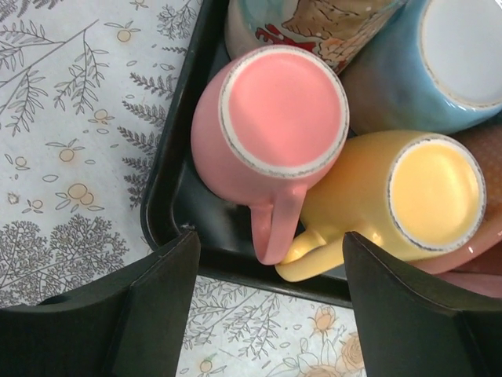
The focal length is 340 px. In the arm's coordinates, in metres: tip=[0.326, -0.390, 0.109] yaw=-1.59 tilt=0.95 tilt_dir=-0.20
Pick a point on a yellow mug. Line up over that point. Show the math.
Yellow mug: at (399, 192)
Where the gripper would land: (257, 230)
Error right in the picture ≈ 0.056 m
Error up in the picture ≈ 0.019 m
Picture right, in the arm's axes = (cos(yaw), sin(yaw)) = (cos(-1.59), sin(-1.59)) = (-0.019, -1.000)
Picture up, in the arm's axes = (-sin(yaw), cos(yaw)) = (1.000, -0.019)
Move = error right × picture right + error up × picture up = 0.056 × (-0.019, -1.000) + 0.019 × (1.000, -0.019) = (0.018, -0.056) m
New position = tip + move = (0.326, -0.390) + (0.018, -0.056) = (0.344, -0.446) m
Length of the move = √(0.018² + (-0.056)²) = 0.059 m
Lined up before moving (within 0.02 m)? 0.059 ≥ 0.02, so no
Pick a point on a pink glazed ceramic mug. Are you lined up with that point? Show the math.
Pink glazed ceramic mug: at (270, 118)
Where the gripper would land: (257, 230)
Error right in the picture ≈ -0.005 m (measured parallel to the ground, though from here the point appears right of the landing spot)
Error up in the picture ≈ 0.049 m
Picture right, in the arm's axes = (cos(yaw), sin(yaw)) = (cos(-1.59), sin(-1.59)) = (-0.019, -1.000)
Picture up, in the arm's axes = (-sin(yaw), cos(yaw)) = (1.000, -0.019)
Move = error right × picture right + error up × picture up = -0.005 × (-0.019, -1.000) + 0.049 × (1.000, -0.019) = (0.049, 0.004) m
New position = tip + move = (0.326, -0.390) + (0.049, 0.004) = (0.375, -0.386) m
Length of the move = √(0.049² + 0.004²) = 0.049 m
Lined up (within 0.02 m)? 0.049 ≥ 0.02, so no
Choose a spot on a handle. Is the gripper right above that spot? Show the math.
Handle: at (274, 219)
Where the gripper would land: (257, 230)
Error right in the picture ≈ 0.004 m
Error up in the picture ≈ 0.006 m
Picture right, in the arm's axes = (cos(yaw), sin(yaw)) = (cos(-1.59), sin(-1.59)) = (-0.019, -1.000)
Picture up, in the arm's axes = (-sin(yaw), cos(yaw)) = (1.000, -0.019)
Move = error right × picture right + error up × picture up = 0.004 × (-0.019, -1.000) + 0.006 × (1.000, -0.019) = (0.006, -0.004) m
New position = tip + move = (0.326, -0.390) + (0.006, -0.004) = (0.332, -0.394) m
Length of the move = √(0.006² + (-0.004)²) = 0.007 m
Lined up (within 0.02 m)? 0.007 < 0.02, so yes
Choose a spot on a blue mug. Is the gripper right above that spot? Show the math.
Blue mug: at (431, 78)
Where the gripper would land: (257, 230)
Error right in the picture ≈ 0.084 m
Error up in the picture ≈ 0.080 m
Picture right, in the arm's axes = (cos(yaw), sin(yaw)) = (cos(-1.59), sin(-1.59)) = (-0.019, -1.000)
Picture up, in the arm's axes = (-sin(yaw), cos(yaw)) = (1.000, -0.019)
Move = error right × picture right + error up × picture up = 0.084 × (-0.019, -1.000) + 0.080 × (1.000, -0.019) = (0.078, -0.086) m
New position = tip + move = (0.326, -0.390) + (0.078, -0.086) = (0.404, -0.476) m
Length of the move = √(0.078² + (-0.086)²) = 0.116 m
Lined up (within 0.02 m)? 0.116 ≥ 0.02, so no
